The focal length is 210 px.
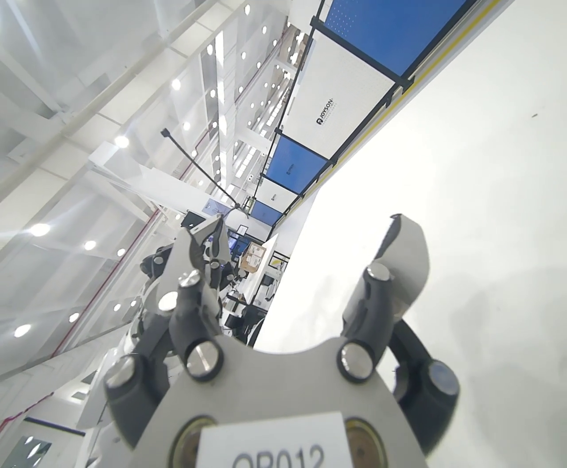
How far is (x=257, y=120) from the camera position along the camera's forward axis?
19.481ft

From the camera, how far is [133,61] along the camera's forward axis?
3903mm

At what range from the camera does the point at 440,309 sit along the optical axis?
0.16 m

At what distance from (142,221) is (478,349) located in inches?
265.64

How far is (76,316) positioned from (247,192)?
514.1 cm

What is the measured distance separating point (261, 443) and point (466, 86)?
0.38 meters

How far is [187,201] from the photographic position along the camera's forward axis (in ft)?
14.34

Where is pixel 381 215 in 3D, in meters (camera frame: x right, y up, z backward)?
(0.139, 0.011, -0.296)

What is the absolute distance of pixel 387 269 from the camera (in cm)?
8.0

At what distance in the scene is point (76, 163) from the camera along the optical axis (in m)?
3.25

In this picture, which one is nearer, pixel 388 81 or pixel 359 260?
pixel 359 260

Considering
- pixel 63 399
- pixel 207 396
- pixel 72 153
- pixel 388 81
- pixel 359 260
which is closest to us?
pixel 207 396

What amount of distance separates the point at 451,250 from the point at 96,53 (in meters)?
5.51

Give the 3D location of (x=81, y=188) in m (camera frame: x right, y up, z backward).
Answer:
(-3.975, 0.659, -3.770)

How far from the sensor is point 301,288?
44.9 centimetres

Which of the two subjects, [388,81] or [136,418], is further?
[388,81]

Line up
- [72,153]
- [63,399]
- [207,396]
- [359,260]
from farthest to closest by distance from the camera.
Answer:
[63,399] > [72,153] > [359,260] > [207,396]

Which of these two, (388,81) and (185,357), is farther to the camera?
(388,81)

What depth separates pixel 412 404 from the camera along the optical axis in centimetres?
6.1

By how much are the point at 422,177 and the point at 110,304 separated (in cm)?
753.0

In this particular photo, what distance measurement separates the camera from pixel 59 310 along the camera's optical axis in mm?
4103

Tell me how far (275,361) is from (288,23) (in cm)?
812.1

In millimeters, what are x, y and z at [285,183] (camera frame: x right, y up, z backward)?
(-30, 809, -4076)
